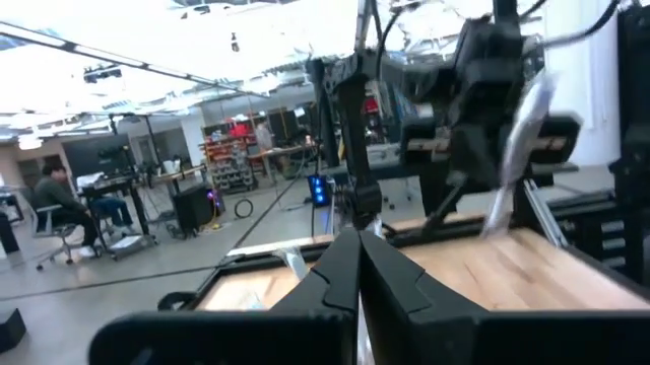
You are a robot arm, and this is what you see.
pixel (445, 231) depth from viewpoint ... 73.2 centimeters
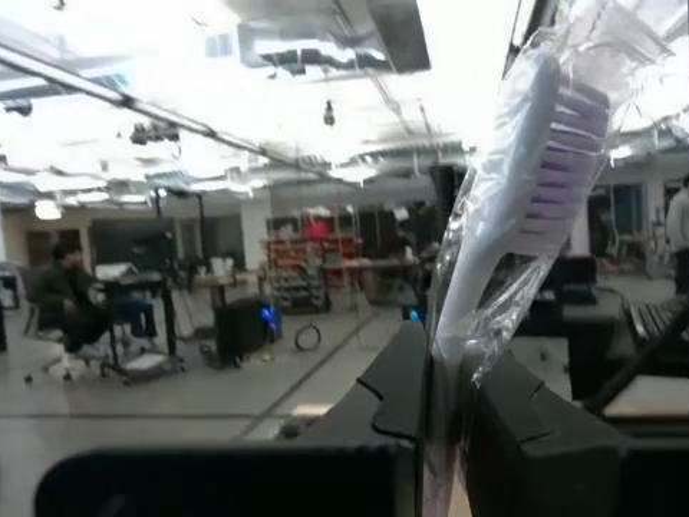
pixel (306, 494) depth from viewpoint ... 3.6 centimeters
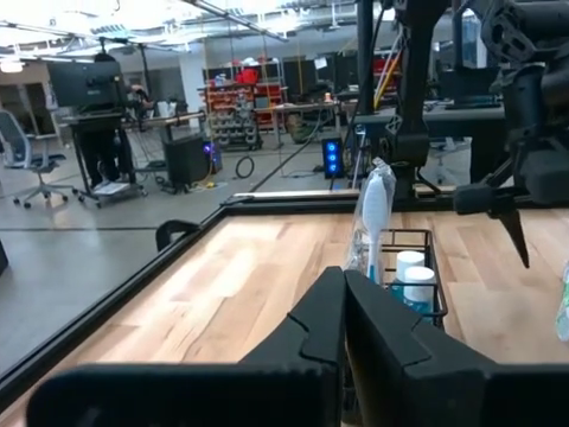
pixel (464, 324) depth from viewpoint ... 43.7 centimeters
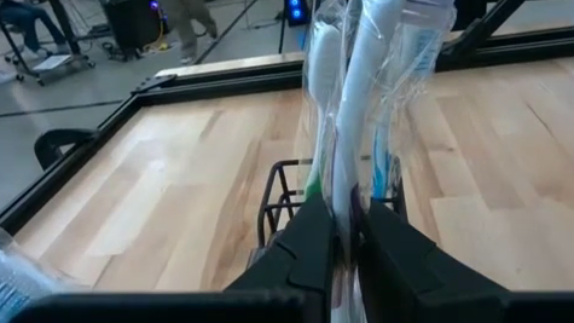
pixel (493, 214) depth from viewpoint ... 32.5 centimeters
